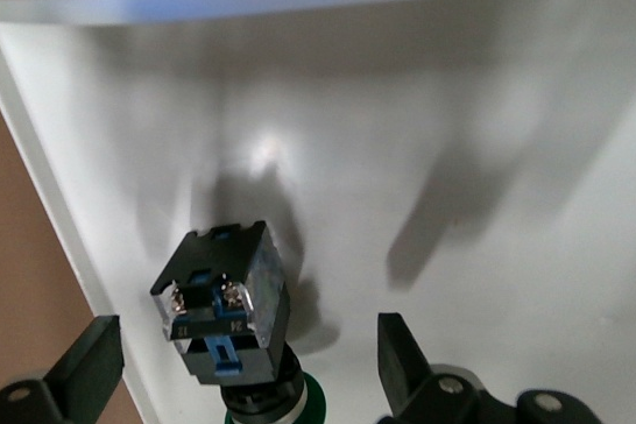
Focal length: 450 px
**Question:** distance from fingertips to the button at (231, 316)?
**Answer:** Roughly 3.8cm.

